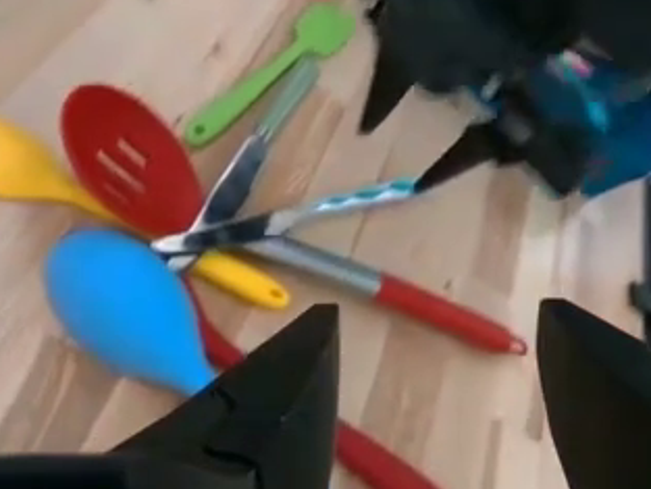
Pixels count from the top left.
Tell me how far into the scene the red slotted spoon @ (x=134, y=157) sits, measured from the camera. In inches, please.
Approximately 14.9 in.
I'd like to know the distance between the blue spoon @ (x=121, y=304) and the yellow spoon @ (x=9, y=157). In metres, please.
0.101 m
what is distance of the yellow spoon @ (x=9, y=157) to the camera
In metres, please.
That's 0.360 m.
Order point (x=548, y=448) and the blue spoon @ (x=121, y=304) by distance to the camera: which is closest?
the blue spoon @ (x=121, y=304)
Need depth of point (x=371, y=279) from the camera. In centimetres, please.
I'd say 42.6 cm.
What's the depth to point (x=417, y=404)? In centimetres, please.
It's about 42.0 cm away.
